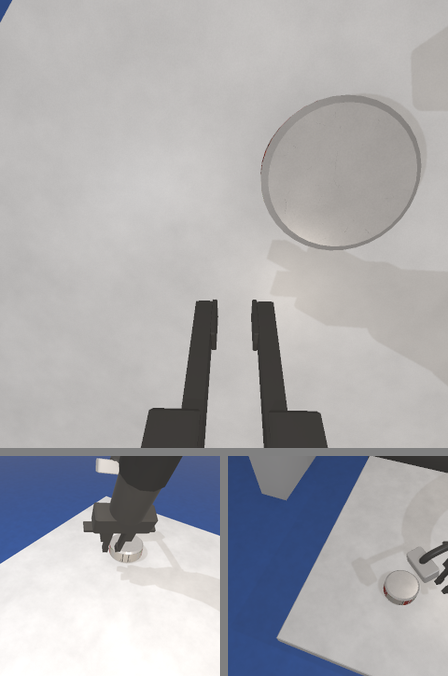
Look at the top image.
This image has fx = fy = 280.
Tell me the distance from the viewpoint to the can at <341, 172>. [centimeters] Close to 14.7 centimeters.
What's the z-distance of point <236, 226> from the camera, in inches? The camera is 7.8 inches from point <236, 226>.
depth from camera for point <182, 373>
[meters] 0.239 meters.
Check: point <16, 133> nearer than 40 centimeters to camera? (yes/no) Yes
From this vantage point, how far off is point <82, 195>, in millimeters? 207 millimeters, roughly.
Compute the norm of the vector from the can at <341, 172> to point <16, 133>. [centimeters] That's roughly 22.2 centimeters.
